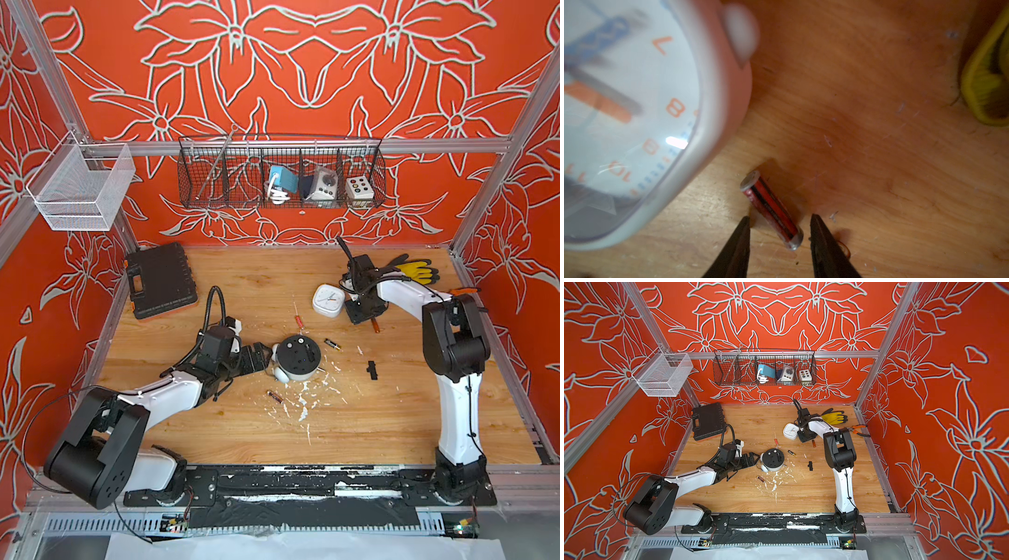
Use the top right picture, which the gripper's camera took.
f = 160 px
Side to side, the width of the red battery at (772, 209) is about 1.2 cm.
Tip to tip, the red battery at (772, 209) measures about 5.1 cm.
The depth at the white square clock at (623, 108) is 4.7 cm.
The direct distance between the red battery at (772, 209) and the white square clock at (623, 108) works out to 7.4 cm.
